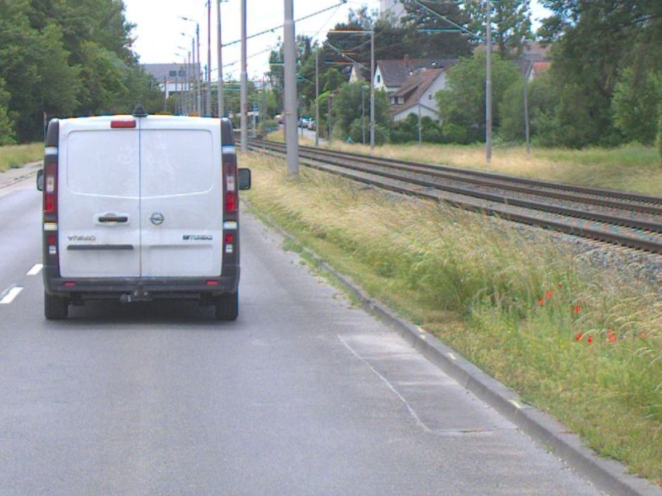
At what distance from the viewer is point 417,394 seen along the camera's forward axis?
61.0 feet

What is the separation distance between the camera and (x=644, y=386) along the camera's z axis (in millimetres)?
15312

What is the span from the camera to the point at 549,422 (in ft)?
50.6

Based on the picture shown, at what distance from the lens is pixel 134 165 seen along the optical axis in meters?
24.5

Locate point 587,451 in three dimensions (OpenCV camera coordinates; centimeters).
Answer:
(130, 103, 1400)

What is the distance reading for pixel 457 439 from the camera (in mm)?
15556

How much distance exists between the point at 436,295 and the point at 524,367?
766 centimetres

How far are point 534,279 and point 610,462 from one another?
9928 mm

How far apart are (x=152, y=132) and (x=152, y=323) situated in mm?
1967

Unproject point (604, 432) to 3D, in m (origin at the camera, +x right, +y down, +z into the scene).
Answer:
(1.42, 0.96, 14.38)

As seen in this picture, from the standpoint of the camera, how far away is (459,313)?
2420 cm

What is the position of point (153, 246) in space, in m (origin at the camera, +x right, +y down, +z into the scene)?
(-1.59, -0.01, 24.53)

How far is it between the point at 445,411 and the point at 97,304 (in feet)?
27.5

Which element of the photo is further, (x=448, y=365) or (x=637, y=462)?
(x=448, y=365)

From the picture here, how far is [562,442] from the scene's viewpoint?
14981 mm

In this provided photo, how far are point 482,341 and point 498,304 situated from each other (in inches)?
56.8

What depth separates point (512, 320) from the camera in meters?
22.6

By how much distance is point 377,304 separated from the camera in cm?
2879

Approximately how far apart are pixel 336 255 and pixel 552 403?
22.9 metres
